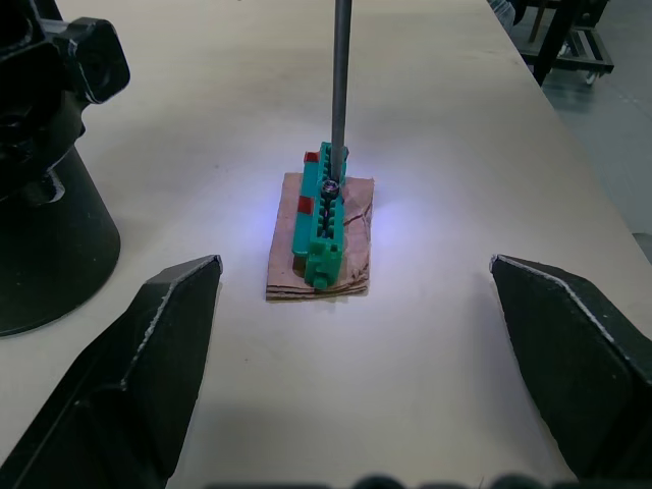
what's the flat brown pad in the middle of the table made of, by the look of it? Looks like layered cardboard
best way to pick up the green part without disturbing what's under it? Clear the rod, grip its long sides gently, lift straight up
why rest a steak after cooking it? So the juices stay in the meat when it's cut
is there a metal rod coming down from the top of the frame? Yes, a dark grey rod comes down to the green part.
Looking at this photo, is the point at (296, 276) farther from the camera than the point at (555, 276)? Yes.
